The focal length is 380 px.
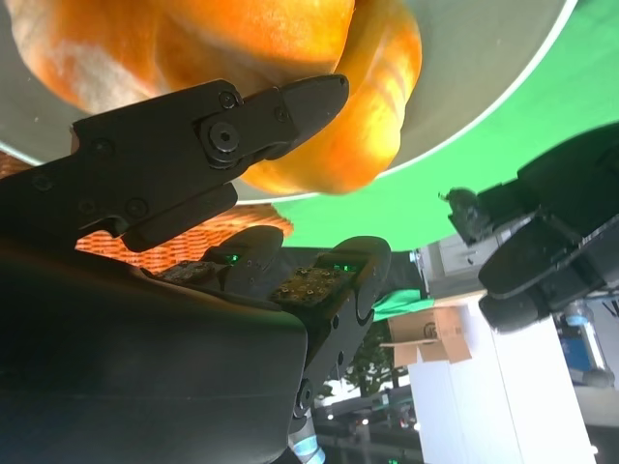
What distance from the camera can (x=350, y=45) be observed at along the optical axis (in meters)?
0.14

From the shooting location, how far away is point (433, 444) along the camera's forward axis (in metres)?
2.45

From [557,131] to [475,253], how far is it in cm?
174.6

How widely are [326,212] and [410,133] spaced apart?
34.4 centimetres

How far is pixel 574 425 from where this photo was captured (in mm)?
1832

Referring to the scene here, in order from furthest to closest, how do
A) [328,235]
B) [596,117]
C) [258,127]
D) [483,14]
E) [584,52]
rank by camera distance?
[328,235] > [596,117] > [584,52] > [483,14] > [258,127]

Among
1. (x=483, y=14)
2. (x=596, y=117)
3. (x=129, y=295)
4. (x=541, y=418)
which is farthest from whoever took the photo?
(x=541, y=418)

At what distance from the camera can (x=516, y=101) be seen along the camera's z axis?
335mm

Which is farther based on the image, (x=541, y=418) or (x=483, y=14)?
(x=541, y=418)

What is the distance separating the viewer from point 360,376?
14.737ft

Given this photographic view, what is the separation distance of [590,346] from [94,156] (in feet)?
9.35

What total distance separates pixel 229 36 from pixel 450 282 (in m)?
2.20

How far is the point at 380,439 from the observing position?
16.757 ft

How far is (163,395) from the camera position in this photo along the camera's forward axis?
57mm

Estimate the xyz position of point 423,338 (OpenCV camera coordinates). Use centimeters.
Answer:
(64.8, 64.1, 222.8)

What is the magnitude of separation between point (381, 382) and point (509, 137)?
14.859 ft

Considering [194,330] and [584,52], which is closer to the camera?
[194,330]

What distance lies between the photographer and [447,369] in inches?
93.72

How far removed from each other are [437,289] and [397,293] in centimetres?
110.1

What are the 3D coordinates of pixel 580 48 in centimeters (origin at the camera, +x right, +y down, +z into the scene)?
(19.8, -13.6, 27.6)

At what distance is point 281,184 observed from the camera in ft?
0.53

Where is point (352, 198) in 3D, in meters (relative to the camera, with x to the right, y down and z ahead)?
(0.051, -0.043, 0.498)

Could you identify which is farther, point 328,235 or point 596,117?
point 328,235
